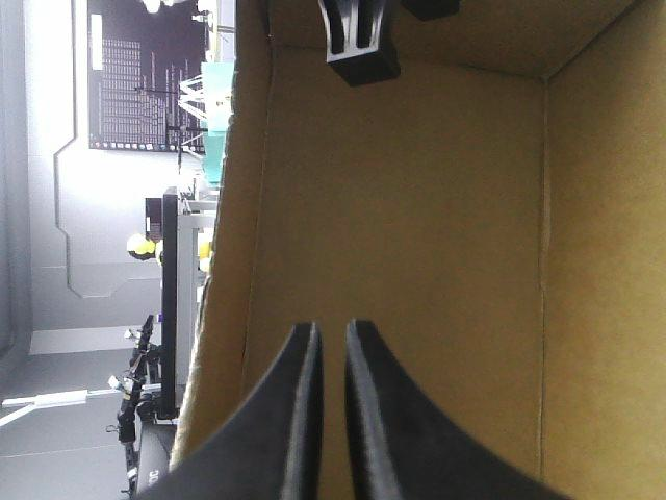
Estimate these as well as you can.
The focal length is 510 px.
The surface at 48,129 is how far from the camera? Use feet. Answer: 14.6 feet.
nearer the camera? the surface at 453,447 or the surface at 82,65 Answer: The surface at 453,447.
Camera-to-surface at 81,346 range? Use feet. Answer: 15.3 feet.
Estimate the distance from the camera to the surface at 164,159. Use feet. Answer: 15.5 feet.
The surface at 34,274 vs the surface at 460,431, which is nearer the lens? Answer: The surface at 460,431.
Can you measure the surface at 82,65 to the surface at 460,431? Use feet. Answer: 16.7 feet.
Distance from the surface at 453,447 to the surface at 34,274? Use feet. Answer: 16.9 feet.
